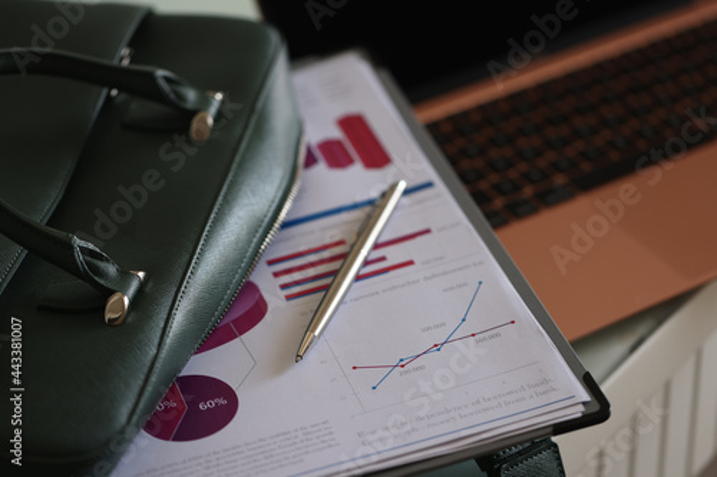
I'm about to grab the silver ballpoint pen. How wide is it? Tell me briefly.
I'd put it at 0.4 inches.

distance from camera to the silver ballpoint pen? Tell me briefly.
Depth: 30.8 inches.

